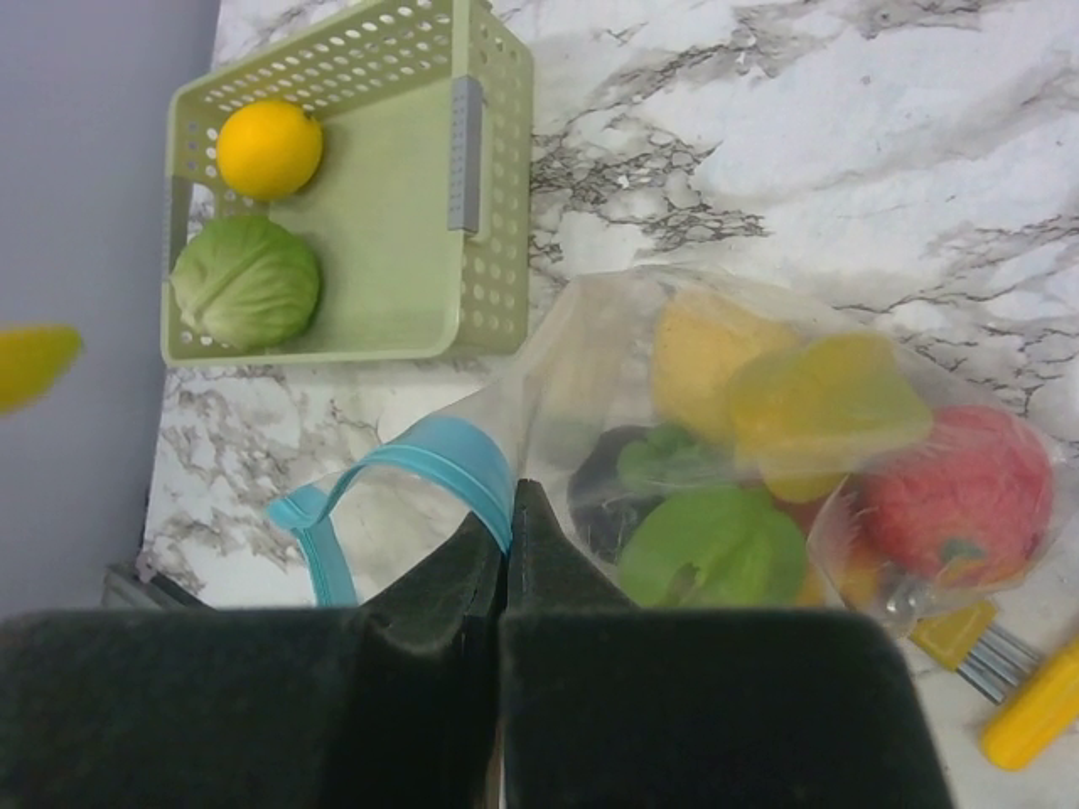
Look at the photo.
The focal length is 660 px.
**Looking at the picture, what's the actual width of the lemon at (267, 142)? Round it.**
Approximately 7 centimeters

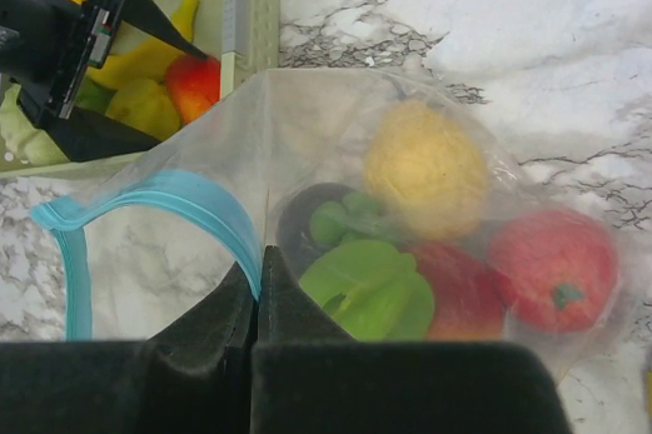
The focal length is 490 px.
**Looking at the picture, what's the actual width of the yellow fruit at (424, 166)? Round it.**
Approximately 9 centimeters

